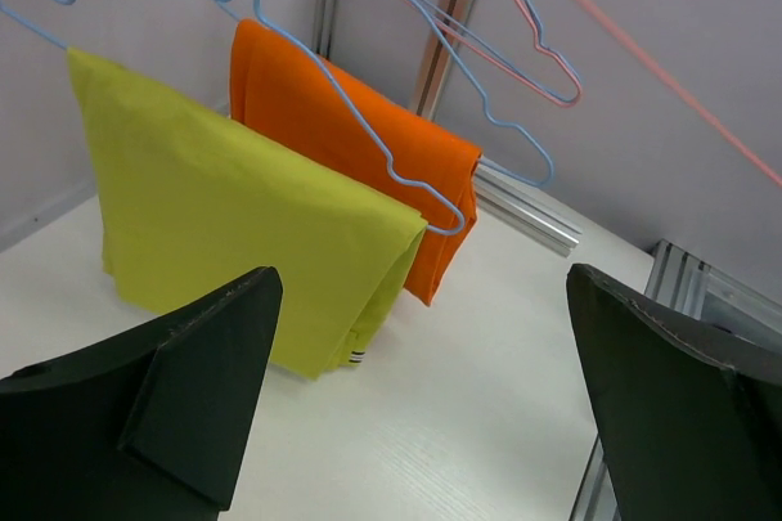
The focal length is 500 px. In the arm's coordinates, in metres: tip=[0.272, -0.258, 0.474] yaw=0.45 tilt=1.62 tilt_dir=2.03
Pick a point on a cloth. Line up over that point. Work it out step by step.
Cloth: at (284, 97)
Going straight down, the gripper lands: below the picture
Offset right in the picture ~ -0.102 m
Offset up in the picture ~ 0.334 m
Picture right, in the arm's axes = (cos(yaw), sin(yaw)) = (cos(0.45), sin(0.45)) = (0.900, 0.435)
Picture up, in the arm's axes = (-sin(yaw), cos(yaw)) = (-0.435, 0.900)
Move = offset right * picture right + offset up * picture up = -0.102 * (0.900, 0.435) + 0.334 * (-0.435, 0.900) = (-0.237, 0.256) m
Target = tip + move = (0.272, -0.258) + (-0.237, 0.256) = (0.035, -0.002) m
Length of the move = sqrt((-0.237)**2 + 0.256**2) = 0.349 m
Lined up already (within 0.02 m)? 0.349 >= 0.02, so no
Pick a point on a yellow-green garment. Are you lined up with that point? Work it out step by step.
Yellow-green garment: at (207, 202)
Going straight down, the gripper lands: below the picture
Offset right in the picture ~ -0.141 m
Offset up in the picture ~ 0.202 m
Picture right, in the arm's axes = (cos(yaw), sin(yaw)) = (cos(0.45), sin(0.45)) = (0.900, 0.435)
Picture up, in the arm's axes = (-sin(yaw), cos(yaw)) = (-0.435, 0.900)
Move = offset right * picture right + offset up * picture up = -0.141 * (0.900, 0.435) + 0.202 * (-0.435, 0.900) = (-0.215, 0.120) m
Target = tip + move = (0.272, -0.258) + (-0.215, 0.120) = (0.057, -0.138) m
Length of the move = sqrt((-0.215)**2 + 0.120**2) = 0.246 m
Lined up (within 0.02 m)? 0.246 >= 0.02, so no
